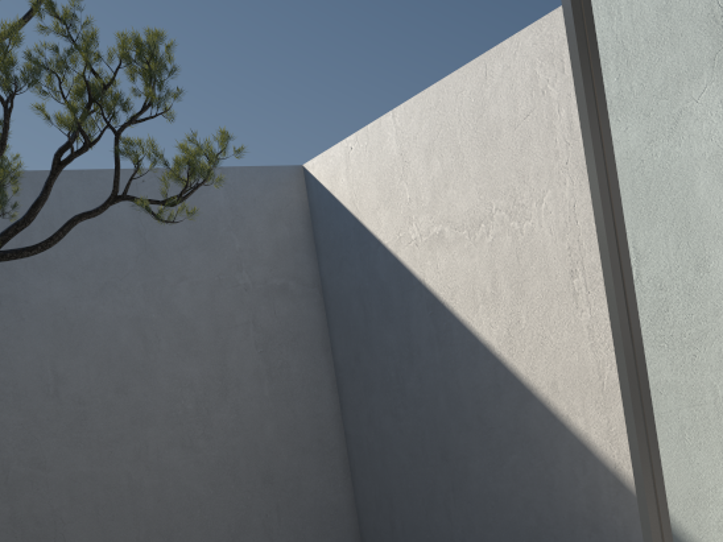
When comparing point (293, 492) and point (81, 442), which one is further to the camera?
point (293, 492)

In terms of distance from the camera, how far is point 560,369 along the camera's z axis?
600cm

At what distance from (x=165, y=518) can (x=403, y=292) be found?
6.87 feet

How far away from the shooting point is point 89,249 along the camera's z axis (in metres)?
7.51

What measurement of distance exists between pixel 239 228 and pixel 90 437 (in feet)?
5.71

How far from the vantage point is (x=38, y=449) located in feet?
23.3

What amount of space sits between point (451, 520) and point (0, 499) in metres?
2.70

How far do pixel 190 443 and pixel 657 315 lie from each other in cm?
602

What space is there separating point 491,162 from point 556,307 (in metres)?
0.92

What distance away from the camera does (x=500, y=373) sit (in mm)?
6449

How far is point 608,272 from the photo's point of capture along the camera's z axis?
1812 mm

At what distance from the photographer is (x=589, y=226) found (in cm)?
575

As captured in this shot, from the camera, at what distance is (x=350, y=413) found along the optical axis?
800cm

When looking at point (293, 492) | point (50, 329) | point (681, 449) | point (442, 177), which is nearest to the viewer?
point (681, 449)

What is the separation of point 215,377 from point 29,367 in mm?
1193

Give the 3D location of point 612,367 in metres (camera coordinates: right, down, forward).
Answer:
(1.23, 0.46, 5.64)

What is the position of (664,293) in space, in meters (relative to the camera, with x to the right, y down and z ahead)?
(0.49, 0.03, 1.87)

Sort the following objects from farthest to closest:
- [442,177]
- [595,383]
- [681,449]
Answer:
[442,177] → [595,383] → [681,449]

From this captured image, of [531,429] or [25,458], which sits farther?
[25,458]

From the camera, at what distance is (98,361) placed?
7.39m

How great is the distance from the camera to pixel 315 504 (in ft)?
25.9

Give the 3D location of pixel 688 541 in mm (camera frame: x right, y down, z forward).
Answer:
(520, 427, 1799)

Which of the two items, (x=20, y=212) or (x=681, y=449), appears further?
(x=20, y=212)
